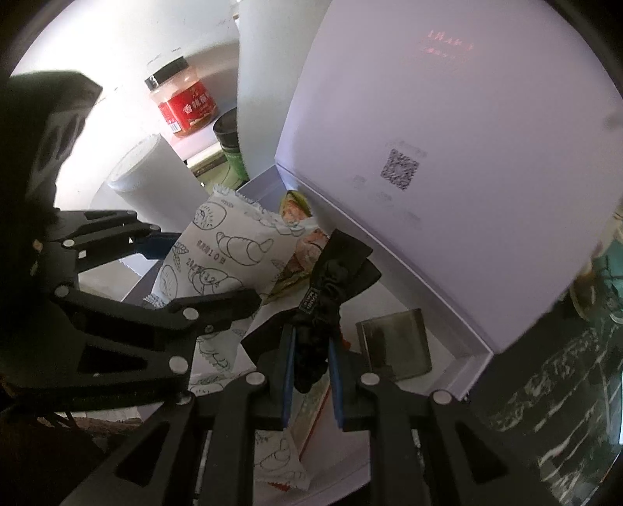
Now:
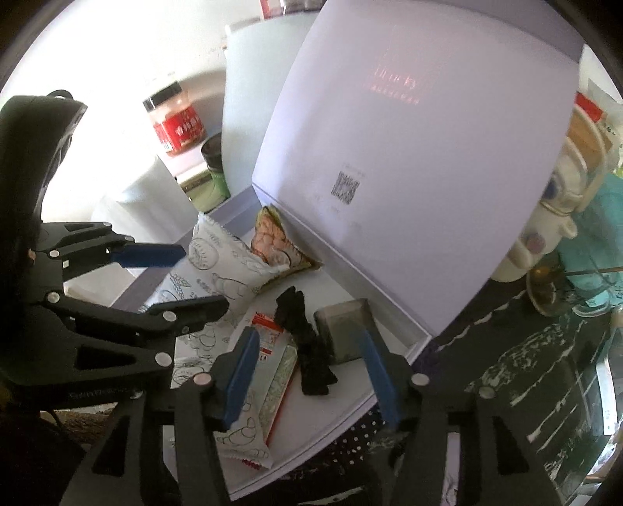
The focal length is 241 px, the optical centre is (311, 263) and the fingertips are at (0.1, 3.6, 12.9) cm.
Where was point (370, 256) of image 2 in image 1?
[428, 254]
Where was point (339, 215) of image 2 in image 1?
[391, 203]
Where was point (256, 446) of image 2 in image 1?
[291, 468]
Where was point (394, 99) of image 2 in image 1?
[457, 65]
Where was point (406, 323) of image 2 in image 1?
[465, 336]
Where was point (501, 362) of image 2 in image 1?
[544, 370]
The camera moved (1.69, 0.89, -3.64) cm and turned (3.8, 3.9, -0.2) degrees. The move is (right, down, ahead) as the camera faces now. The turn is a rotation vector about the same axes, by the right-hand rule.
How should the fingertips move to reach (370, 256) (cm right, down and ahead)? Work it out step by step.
In image 1: (428, 254)
Lens distortion: too large to triangulate
Depth by eye ≈ 16.8 cm
Right of the camera = (x − centre x) × depth ÷ focal length = (370 − 311) × 16.8 ÷ 241 = 4.1 cm
Down from the camera = (y − centre y) × depth ÷ focal length = (256 − 263) × 16.8 ÷ 241 = -0.5 cm
Offset = (right, down, depth) − fingertips = (4.1, -0.5, 16.8) − (0.1, 3.6, 12.9) = (4.0, -4.1, 3.9) cm
If I closed now, would that point be between the fingertips? no
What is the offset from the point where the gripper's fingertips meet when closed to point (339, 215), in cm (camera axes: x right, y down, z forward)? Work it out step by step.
In image 1: (391, 203)
Lens distortion: too large to triangulate
Depth by eye ≈ 17.5 cm
Right of the camera = (x − centre x) × depth ÷ focal length = (339 − 311) × 17.5 ÷ 241 = 2.0 cm
Down from the camera = (y − centre y) × depth ÷ focal length = (215 − 263) × 17.5 ÷ 241 = -3.5 cm
Offset = (right, down, depth) − fingertips = (2.0, -3.5, 17.5) − (0.1, 3.6, 12.9) = (1.9, -7.1, 4.6) cm
If I closed now, would that point be between the fingertips? no
